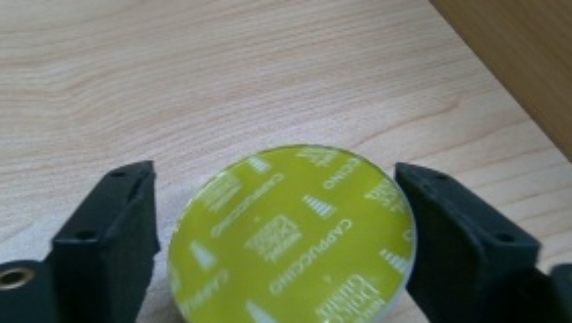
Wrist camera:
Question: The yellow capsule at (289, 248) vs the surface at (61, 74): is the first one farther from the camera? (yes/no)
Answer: no

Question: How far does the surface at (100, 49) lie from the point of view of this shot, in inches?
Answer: 6.2

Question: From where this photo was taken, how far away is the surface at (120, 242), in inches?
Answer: 2.7

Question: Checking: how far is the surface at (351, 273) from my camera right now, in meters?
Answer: 0.076

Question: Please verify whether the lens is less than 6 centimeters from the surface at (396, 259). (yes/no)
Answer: no

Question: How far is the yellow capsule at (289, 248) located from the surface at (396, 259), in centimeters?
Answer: 1.8

